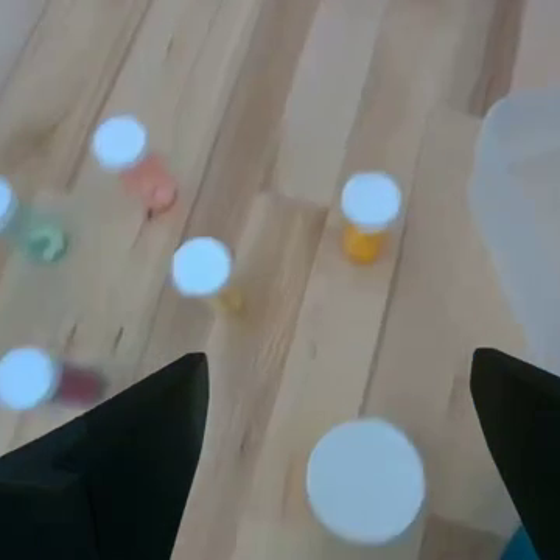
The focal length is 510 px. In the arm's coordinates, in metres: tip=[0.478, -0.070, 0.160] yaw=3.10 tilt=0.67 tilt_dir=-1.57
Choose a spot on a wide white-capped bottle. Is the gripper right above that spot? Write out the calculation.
Wide white-capped bottle: pixel (364, 478)
Going straight down, the gripper lands at: (323, 420)
Offset right in the image ≈ 0.014 m
Offset up in the image ≈ -0.025 m
Image right, in the arm's axes = (cos(yaw), sin(yaw)) = (cos(3.10), sin(3.10)) = (-0.999, 0.042)
Image up, in the arm's axes = (-sin(yaw), cos(yaw)) = (-0.042, -0.999)
Move = offset right · image right + offset up · image up = 0.014 · (-0.999, 0.042) + (-0.025) · (-0.042, -0.999) = (-0.013, 0.026) m
Target = tip + move = (0.478, -0.070) + (-0.013, 0.026) = (0.465, -0.044) m
Length of the move = √((-0.013)² + 0.026²) = 0.029 m
Lined up (within 0.02 m)? 0.029 ≥ 0.02, so no
